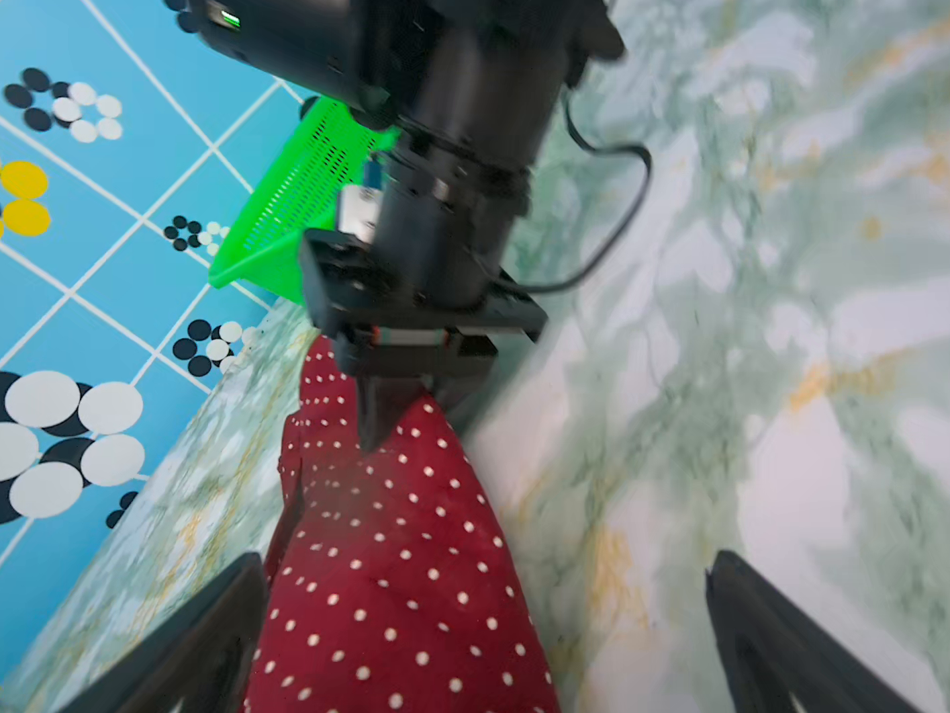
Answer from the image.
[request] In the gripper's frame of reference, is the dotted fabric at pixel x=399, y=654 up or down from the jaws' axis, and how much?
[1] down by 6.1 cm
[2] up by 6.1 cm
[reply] [1] down by 6.1 cm
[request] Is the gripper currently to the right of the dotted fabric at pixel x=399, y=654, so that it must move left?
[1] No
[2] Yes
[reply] [2] Yes
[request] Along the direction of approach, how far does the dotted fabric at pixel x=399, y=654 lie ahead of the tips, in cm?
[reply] 1.9 cm.
